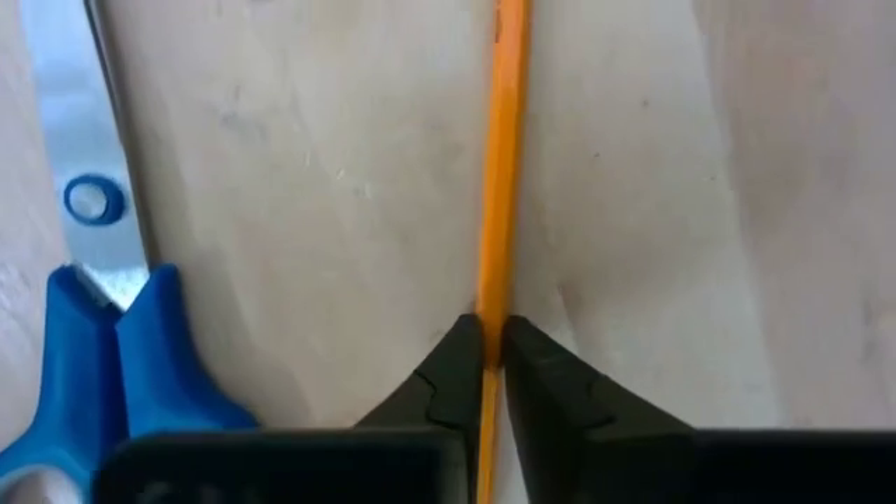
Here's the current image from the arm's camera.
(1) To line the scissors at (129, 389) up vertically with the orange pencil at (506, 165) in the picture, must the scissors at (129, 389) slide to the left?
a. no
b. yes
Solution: a
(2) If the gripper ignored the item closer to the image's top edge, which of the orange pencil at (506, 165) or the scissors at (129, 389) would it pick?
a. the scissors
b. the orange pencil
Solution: a
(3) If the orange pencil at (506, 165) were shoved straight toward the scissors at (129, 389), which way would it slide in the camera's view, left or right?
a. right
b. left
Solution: b
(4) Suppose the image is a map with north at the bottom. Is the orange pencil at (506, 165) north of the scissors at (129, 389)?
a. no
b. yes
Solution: a
